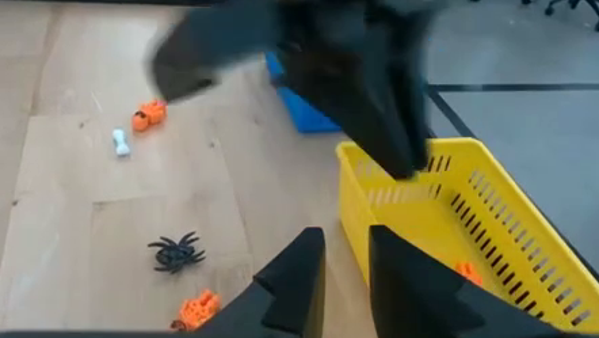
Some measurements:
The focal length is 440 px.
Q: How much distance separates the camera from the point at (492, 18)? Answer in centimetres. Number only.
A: 312
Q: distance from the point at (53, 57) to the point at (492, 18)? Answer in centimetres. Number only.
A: 330
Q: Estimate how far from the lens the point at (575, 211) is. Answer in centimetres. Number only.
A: 169
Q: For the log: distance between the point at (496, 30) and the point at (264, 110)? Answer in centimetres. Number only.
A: 303
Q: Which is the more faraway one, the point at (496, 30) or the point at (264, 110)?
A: point at (496, 30)
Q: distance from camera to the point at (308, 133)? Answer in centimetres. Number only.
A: 38
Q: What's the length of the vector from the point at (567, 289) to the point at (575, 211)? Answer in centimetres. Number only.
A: 172
